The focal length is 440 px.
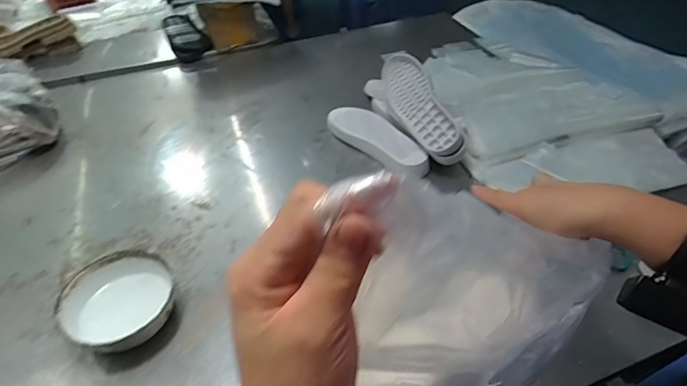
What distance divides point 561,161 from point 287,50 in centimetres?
64.2

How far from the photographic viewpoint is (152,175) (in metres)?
0.84

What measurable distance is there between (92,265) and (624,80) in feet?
3.16

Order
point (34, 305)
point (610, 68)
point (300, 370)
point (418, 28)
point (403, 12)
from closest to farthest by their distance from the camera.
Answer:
point (300, 370) < point (34, 305) < point (610, 68) < point (418, 28) < point (403, 12)

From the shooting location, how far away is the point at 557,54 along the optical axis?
830 mm

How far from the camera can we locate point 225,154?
88.2cm

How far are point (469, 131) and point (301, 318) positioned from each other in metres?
0.64

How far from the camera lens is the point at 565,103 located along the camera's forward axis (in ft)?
2.44

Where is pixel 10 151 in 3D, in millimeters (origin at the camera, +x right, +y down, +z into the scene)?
(-641, -80, 852)

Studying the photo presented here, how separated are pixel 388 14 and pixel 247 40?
66.7 cm

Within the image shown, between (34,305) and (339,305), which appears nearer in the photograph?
(339,305)

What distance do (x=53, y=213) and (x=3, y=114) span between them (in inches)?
8.81

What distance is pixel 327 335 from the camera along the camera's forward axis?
0.628ft

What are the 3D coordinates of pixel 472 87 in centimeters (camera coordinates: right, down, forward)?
(24.0, -19.7, 82.2)

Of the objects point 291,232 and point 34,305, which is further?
point 34,305

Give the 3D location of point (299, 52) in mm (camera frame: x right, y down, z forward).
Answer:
(-100, -322, 1011)

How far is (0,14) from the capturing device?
3.801 feet

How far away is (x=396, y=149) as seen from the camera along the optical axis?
2.612 feet

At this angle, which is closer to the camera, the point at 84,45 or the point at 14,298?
the point at 14,298

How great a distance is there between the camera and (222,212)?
783 millimetres

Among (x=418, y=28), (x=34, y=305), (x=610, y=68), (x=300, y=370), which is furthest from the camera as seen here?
(x=418, y=28)

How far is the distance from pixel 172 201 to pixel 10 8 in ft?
2.84

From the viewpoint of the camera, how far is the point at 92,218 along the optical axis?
2.521 ft
